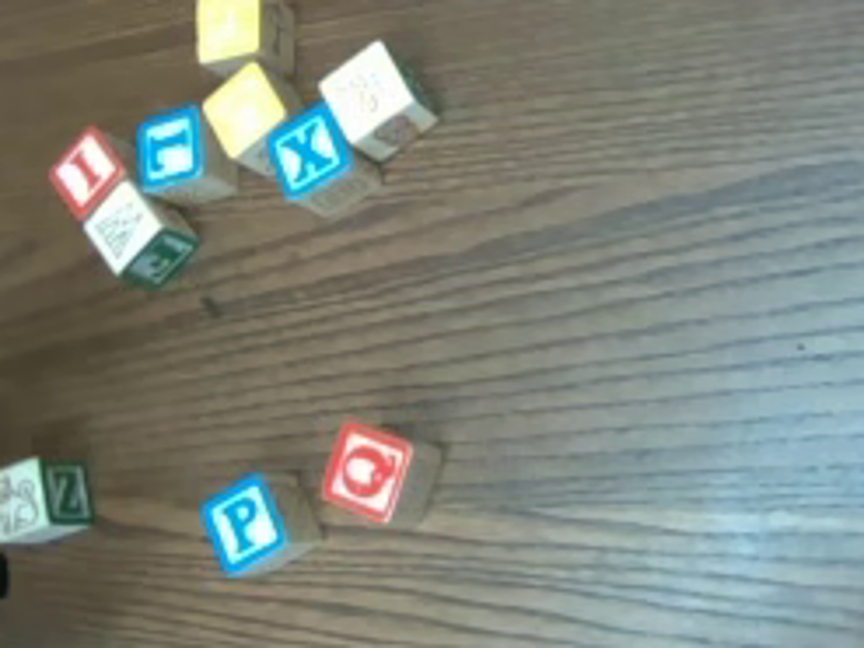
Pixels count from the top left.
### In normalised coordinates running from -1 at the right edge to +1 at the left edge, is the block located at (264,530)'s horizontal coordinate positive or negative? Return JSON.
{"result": "positive"}

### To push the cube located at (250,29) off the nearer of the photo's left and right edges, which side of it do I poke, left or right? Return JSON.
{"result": "right"}

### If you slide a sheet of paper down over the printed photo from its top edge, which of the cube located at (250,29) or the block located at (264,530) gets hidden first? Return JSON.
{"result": "the cube"}

